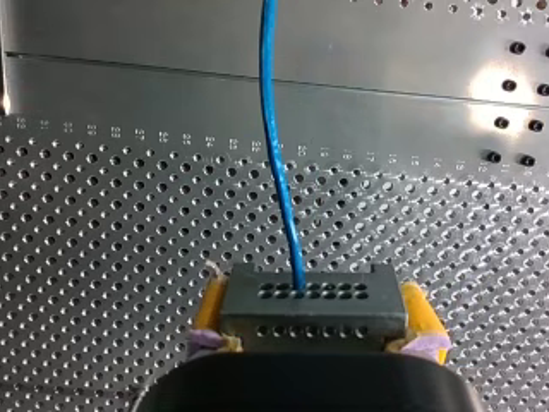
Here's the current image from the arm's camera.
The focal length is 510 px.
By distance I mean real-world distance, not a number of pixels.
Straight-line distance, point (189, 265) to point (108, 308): 90 millimetres.
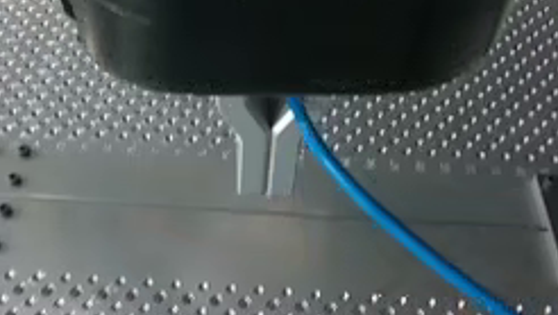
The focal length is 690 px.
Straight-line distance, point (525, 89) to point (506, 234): 168 millimetres.
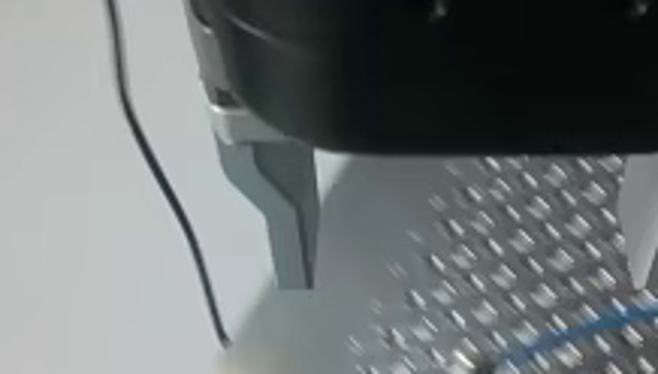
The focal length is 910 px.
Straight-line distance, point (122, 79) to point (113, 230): 84 millimetres.
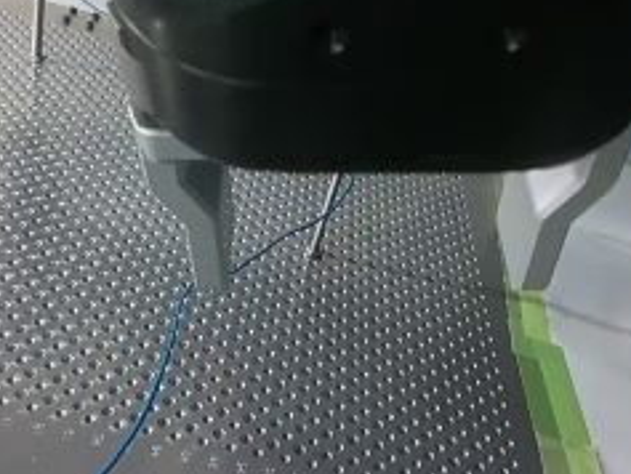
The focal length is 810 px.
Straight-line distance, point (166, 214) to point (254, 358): 192 millimetres.
